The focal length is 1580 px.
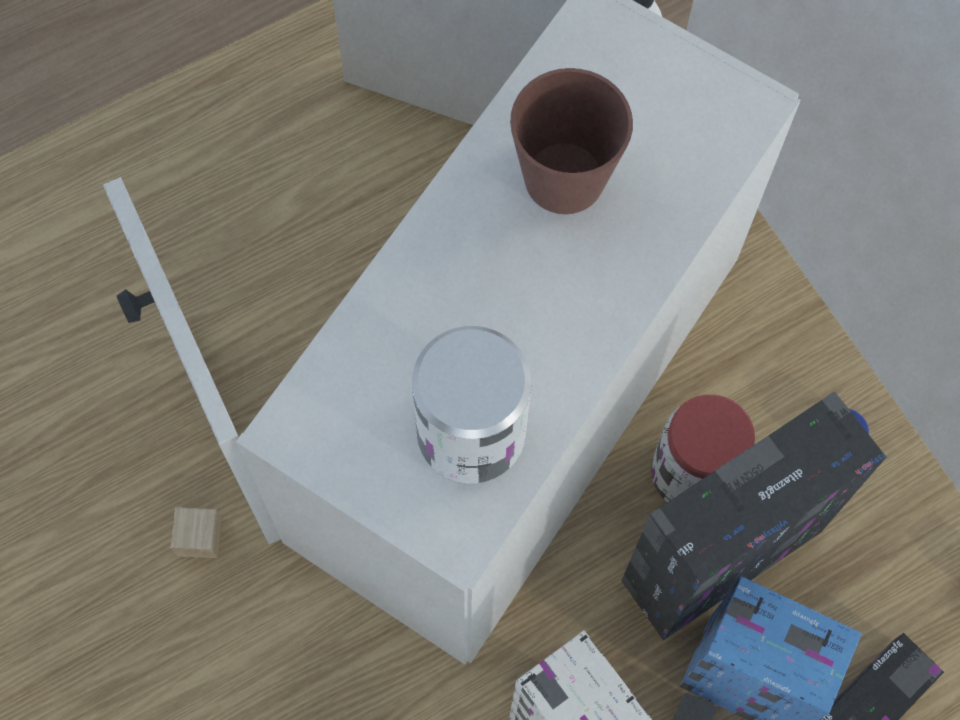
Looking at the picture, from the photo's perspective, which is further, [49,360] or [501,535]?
[49,360]

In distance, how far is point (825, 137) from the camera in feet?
6.129

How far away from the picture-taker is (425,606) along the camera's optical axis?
118.5cm

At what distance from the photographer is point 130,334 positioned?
141.5cm

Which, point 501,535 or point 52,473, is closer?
point 501,535

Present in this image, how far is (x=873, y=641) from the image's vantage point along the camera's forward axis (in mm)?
1325

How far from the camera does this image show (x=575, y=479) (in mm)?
1244

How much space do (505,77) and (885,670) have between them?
0.594m

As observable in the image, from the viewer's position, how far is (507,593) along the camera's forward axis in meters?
1.265

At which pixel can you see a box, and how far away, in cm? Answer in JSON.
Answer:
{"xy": [749, 514], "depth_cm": 112.9}

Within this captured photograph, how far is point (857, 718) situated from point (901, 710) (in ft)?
0.120

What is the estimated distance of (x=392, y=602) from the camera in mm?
1265

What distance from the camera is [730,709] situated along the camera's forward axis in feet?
4.251

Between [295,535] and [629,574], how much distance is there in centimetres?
27.5

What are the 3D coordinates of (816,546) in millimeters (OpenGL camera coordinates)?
(288, -160, -1353)

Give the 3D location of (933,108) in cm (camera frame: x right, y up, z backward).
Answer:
(46.4, 25.7, -161.7)

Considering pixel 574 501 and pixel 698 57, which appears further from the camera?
pixel 574 501

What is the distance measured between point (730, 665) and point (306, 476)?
347mm
